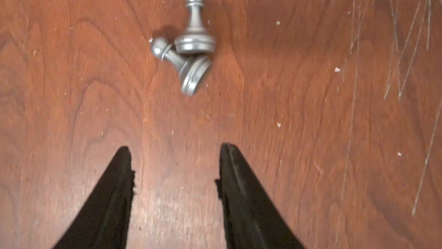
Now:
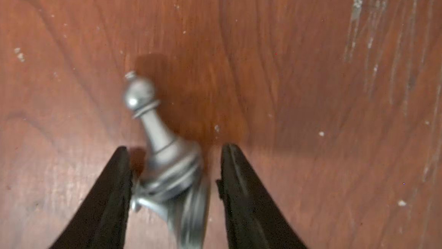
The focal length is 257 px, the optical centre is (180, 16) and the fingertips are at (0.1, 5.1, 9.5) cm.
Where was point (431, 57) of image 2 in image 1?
out of view
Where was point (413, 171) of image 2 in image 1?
[343, 46]
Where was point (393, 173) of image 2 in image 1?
[329, 48]
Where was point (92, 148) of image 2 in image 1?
[130, 40]
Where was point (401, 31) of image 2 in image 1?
out of view
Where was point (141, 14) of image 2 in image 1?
out of view
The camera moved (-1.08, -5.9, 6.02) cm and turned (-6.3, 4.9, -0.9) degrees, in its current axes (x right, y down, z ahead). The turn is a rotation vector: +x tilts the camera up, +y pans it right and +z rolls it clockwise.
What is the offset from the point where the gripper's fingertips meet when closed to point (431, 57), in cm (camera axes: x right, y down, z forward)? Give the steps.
Same point in image 1: out of view, so can't triangulate
Depth by eye ≈ 10.3 cm
Right of the camera = (x − centre x) × depth / focal length = (431 − 180) × 10.3 / 257 = 10.1 cm
Down from the camera = (y − centre y) × depth / focal length = (57 − 16) × 10.3 / 257 = 1.6 cm
Offset = (right, down, depth) − fingertips = (10.1, 1.6, 10.3) − (0.1, 5.1, 9.5) = (10.0, -3.5, 0.8) cm
Between the fingers? no
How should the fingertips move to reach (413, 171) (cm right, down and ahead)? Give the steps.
Same point in image 1: (343, 46)
Lens distortion: small
With the camera's turn undone = (343, 46) rotated by (6.3, -4.9, 0.9) degrees = (312, 19)
Disparity in y = 19 − 171 = -152 px
Pixels from centre = 19 − 16 = 3 px
Depth = (focal length × move down − pixels from centre × move ahead) / disparity = (257 × (-5.9) − 3 × 6.02) / (-152) = (-1516.3 − 18.06) / (-152) = -1534.36 / (-152) = 10.1 cm
Right of the camera ≈ 9.2 cm
Down from the camera ≈ 5.7 cm
Offset = (right, down, depth) − fingertips = (9.2, 5.7, 10.1) − (0.1, 5.1, 9.5) = (9.1, 0.6, 0.6) cm
Between the fingers? no
